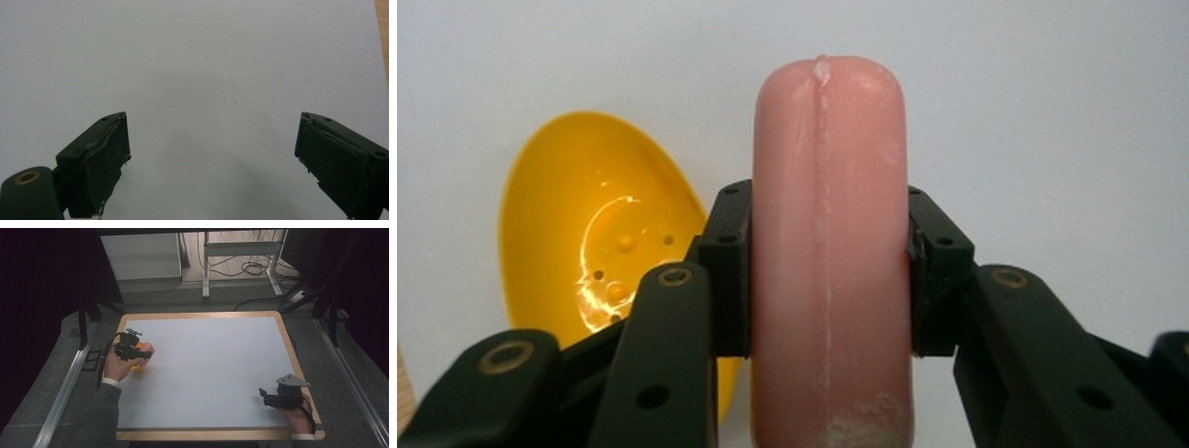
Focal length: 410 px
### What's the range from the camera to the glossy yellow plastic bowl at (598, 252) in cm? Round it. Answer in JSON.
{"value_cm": 17}

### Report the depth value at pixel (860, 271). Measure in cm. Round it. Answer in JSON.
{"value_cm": 8}

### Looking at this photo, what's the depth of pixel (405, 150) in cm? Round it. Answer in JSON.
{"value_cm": 20}

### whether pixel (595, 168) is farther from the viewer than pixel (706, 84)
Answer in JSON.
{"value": false}

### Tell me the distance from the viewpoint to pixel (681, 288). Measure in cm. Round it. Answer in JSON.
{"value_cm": 7}

